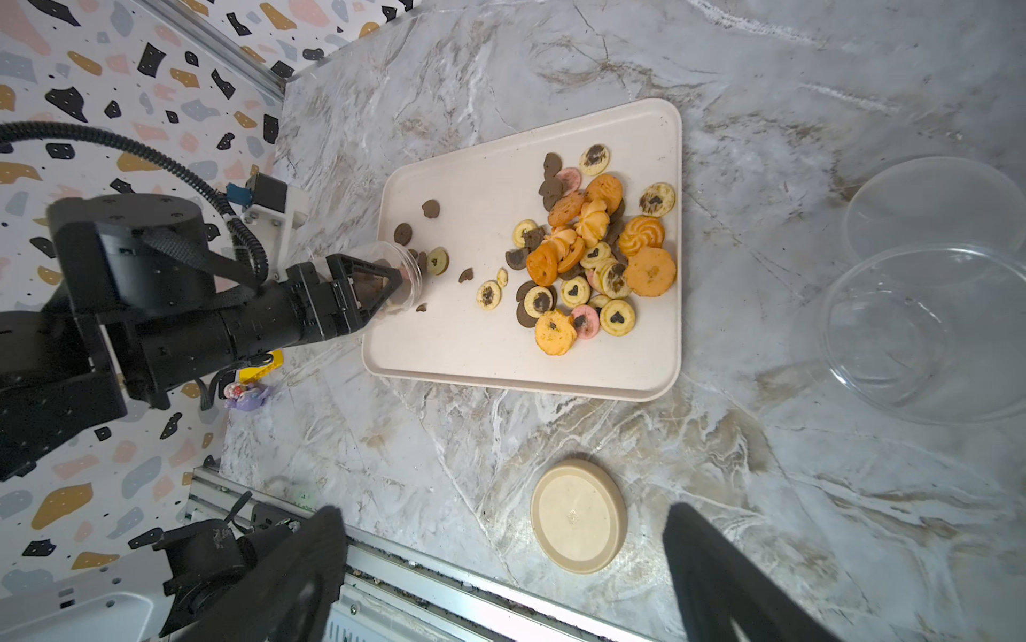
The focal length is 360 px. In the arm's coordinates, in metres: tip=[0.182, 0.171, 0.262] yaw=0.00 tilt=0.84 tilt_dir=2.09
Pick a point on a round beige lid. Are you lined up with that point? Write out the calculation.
Round beige lid: pixel (578, 513)
Spot straight below the gripper: (649, 449)
Gap right in the image ≈ -0.058 m
Gap up in the image ≈ -0.050 m
Image right, in the arm's axes = (cos(yaw), sin(yaw)) = (cos(0.00), sin(0.00)) = (1.000, 0.000)
Image up, in the arm's axes = (-sin(yaw), cos(yaw)) = (0.000, 1.000)
Move = gap right × image right + gap up × image up = -0.058 × (1.000, 0.000) + (-0.050) × (0.000, 1.000) = (-0.058, -0.050) m
Goal = tip + move = (0.182, 0.171) + (-0.058, -0.050) = (0.124, 0.121) m
Distance to move = √((-0.058)² + (-0.050)²) = 0.077 m
Lined up (within 0.02 m)? 0.077 ≥ 0.02, so no
